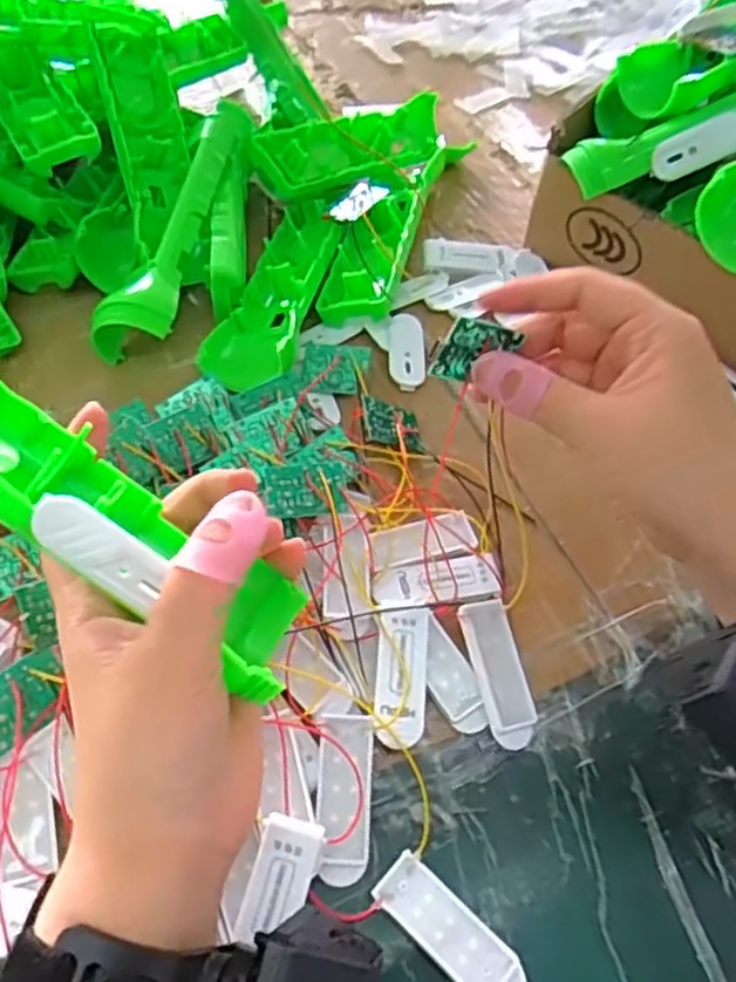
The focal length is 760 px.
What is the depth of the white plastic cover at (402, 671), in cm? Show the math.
Edges: (403, 610), (396, 750)
Physical span ≈ 5.6 cm
Span in the image = √((403 − 396)² + (750 − 610)²) = 140 px
Depth = focal length × physical span ÷ span in the image = 760 × 5.6 ÷ 140 = 30.4 cm
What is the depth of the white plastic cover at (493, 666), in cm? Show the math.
Edges: (476, 602), (521, 749)
Physical span ≈ 6.2 cm
Span in the image = √((521 − 476)² + (749 − 602)²) = 154 px
Depth = focal length × physical span ÷ span in the image = 760 × 6.2 ÷ 154 = 30.6 cm
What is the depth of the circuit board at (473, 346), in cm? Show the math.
Edges: (436, 349), (520, 349)
Physical span ≈ 3.2 cm
Span in the image = 520 − 436 = 84 px
Depth = focal length × physical span ÷ span in the image = 760 × 3.2 ÷ 84 = 29.0 cm
